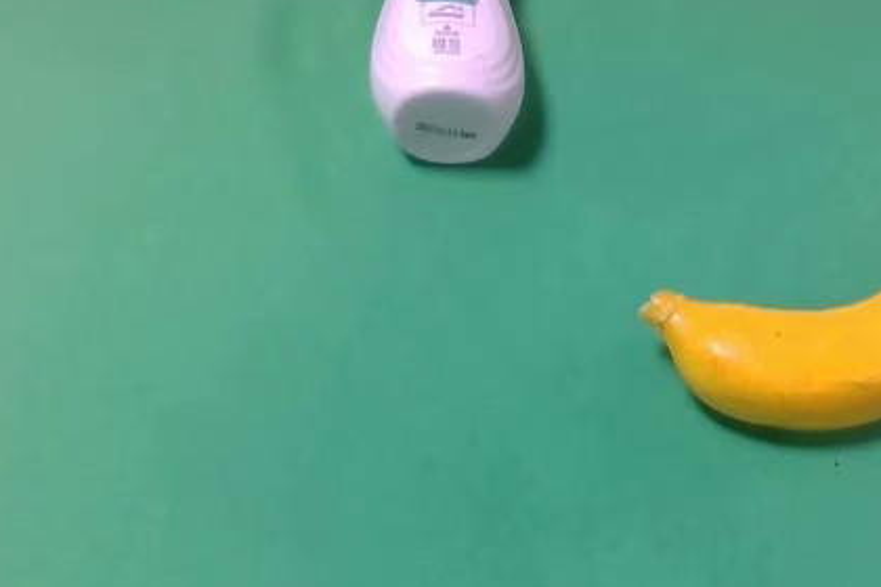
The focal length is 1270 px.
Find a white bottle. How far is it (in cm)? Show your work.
Pixel: (449, 66)
Endpoints: (372, 61), (523, 61)
Size in pixels = 523 - 372 = 151 px
Physical size ≈ 4.7 cm
Depth = focal length × physical size / size in pixels = 1270 × 4.7 / 151 = 39.5 cm
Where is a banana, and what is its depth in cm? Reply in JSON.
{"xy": [846, 367], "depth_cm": 36.4}
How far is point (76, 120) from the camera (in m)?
0.421
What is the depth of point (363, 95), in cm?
43.5
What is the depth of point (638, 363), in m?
0.395
